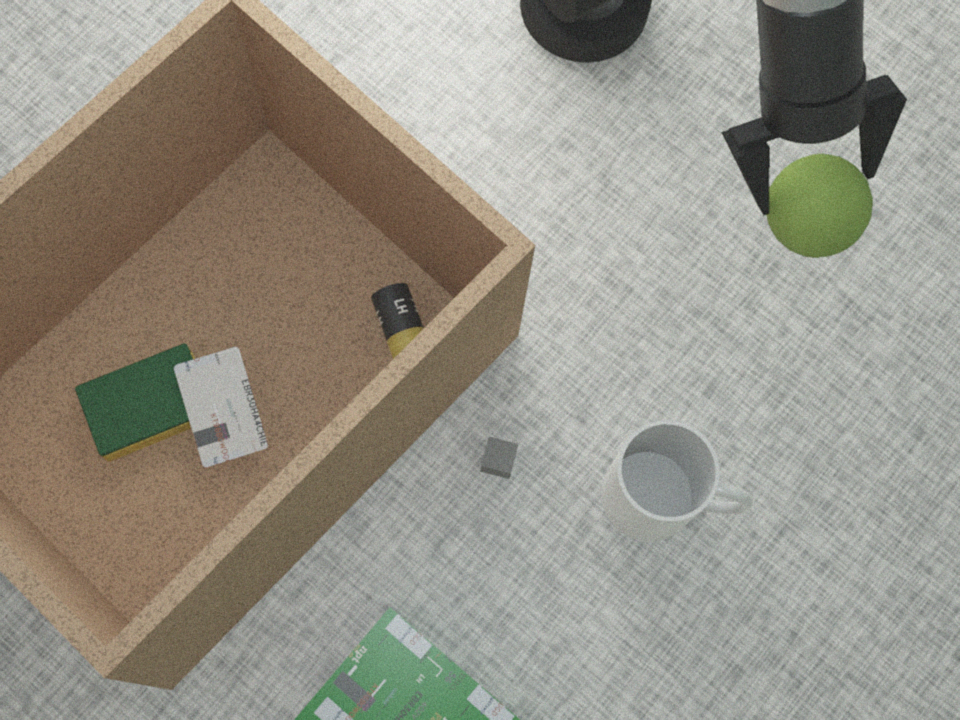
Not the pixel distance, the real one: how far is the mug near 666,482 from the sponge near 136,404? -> Best guess: 43.5cm.
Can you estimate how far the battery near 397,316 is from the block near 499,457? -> About 14.3cm apart.
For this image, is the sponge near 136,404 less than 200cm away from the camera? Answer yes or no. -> Yes.
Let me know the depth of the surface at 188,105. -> Looks like 104.0cm.
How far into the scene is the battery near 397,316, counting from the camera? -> Approximately 110.9cm.
